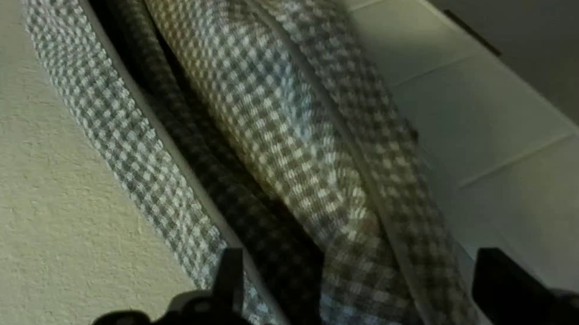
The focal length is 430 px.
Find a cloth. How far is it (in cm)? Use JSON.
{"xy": [225, 94], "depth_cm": 23.8}
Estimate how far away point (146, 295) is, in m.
0.296
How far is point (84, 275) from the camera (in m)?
0.308
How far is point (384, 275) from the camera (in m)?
0.163
